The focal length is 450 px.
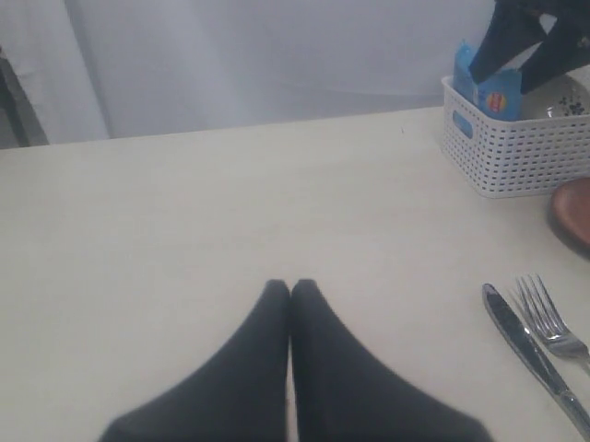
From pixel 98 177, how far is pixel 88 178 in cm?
1.3

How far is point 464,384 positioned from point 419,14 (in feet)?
1.890

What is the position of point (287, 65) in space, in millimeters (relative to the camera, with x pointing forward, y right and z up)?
(732, -10, 217)

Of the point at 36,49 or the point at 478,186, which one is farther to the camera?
the point at 36,49

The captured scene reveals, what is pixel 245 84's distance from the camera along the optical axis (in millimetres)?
746

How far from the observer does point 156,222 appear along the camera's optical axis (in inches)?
19.32

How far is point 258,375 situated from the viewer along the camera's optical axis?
0.071 m

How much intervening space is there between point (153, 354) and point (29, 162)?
419mm

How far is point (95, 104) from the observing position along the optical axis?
2.403 ft

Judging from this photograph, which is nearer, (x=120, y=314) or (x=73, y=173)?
(x=120, y=314)

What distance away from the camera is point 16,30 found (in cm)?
65.1

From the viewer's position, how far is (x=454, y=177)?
20.49 inches

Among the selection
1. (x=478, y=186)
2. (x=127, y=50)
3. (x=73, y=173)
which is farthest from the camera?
(x=127, y=50)

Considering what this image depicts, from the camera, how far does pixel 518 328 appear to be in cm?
33.5

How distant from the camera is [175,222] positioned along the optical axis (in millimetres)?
488

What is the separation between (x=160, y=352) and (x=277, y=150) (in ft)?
1.082

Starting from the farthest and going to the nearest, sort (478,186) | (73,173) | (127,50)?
(127,50) → (73,173) → (478,186)

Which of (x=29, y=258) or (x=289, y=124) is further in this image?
(x=289, y=124)

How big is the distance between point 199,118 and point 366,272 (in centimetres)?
47.5

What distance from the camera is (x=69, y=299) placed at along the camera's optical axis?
0.404 metres

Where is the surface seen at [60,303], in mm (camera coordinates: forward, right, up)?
(400, -203, -90)

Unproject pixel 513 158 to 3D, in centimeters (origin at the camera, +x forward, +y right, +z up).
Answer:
(44.8, 21.6, 4.1)

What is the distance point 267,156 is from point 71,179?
25.2 centimetres
